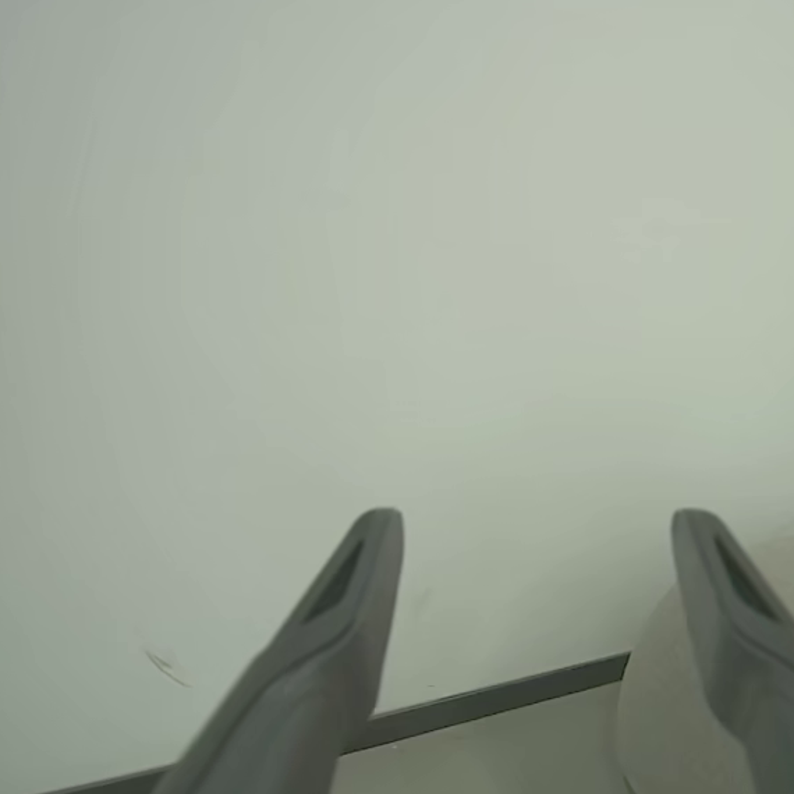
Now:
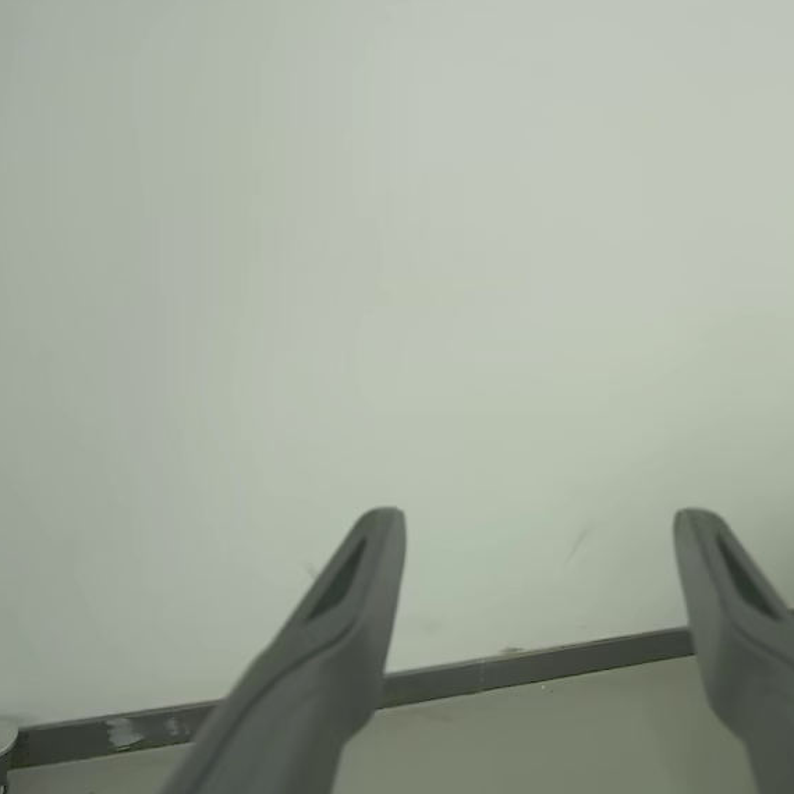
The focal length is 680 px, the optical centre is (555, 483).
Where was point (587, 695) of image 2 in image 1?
[436, 751]
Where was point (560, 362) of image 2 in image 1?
[386, 446]
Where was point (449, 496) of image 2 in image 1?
[287, 573]
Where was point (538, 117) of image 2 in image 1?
[349, 239]
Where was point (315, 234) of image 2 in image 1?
[142, 343]
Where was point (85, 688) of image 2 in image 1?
out of view
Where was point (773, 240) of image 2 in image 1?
[569, 335]
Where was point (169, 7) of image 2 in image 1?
out of view
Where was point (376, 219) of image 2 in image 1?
[202, 328]
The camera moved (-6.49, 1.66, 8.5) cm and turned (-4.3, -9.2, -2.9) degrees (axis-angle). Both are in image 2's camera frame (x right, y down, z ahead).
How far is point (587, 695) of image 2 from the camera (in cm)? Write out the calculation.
Same point in image 1: (436, 751)
Lens distortion: small
With the camera's turn undone = (436, 751) rotated by (4.3, 9.2, 2.9) degrees = (536, 686)
Parallax in x = 536 - 587 = -51 px
Pixels from centre = 536 - 555 = -19 px
Depth = (focal length * move right - pixels from centre * move ahead) / parallax = (680 * (-6.49) - (-19) * 8.5) / (-51) = (-4413.2 - (-161.5)) / (-51) = -4251.7 / (-51) = 83.4 cm
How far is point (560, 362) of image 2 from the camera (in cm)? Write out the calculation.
Same point in image 1: (386, 446)
Lens distortion: small
With the camera's turn undone = (386, 446) rotated by (4.3, 9.2, 2.9) degrees = (501, 390)
Parallax in x = 501 - 560 = -59 px
Pixels from centre = 501 - 555 = -54 px
Depth = (focal length * move right - pixels from centre * move ahead) / parallax = (680 * (-6.49) - (-54) * 8.5) / (-59) = (-4413.2 - (-459)) / (-59) = -3954.2 / (-59) = 67.0 cm
